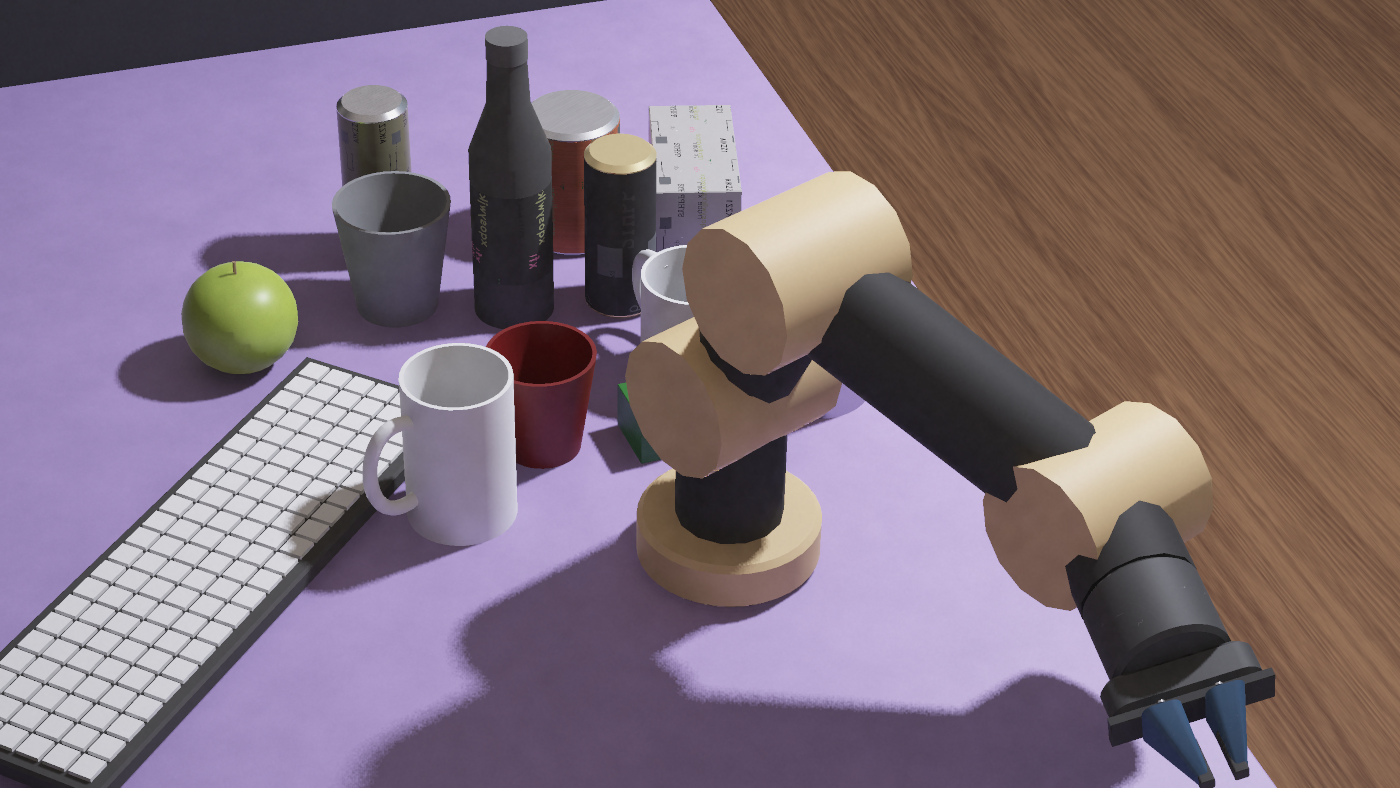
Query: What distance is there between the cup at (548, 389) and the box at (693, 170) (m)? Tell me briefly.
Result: Approximately 0.30 m.
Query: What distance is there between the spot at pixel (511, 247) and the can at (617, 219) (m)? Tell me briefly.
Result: Approximately 0.08 m.
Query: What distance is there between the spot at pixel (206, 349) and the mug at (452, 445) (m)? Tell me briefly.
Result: Approximately 0.26 m.
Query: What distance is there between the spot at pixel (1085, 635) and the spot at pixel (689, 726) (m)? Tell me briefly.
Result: Approximately 0.27 m.
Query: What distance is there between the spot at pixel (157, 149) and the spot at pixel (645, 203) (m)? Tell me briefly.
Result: Approximately 0.48 m.
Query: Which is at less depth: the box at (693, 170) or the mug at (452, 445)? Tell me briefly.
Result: That would be the mug.
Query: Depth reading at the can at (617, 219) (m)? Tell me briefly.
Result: 1.90 m.
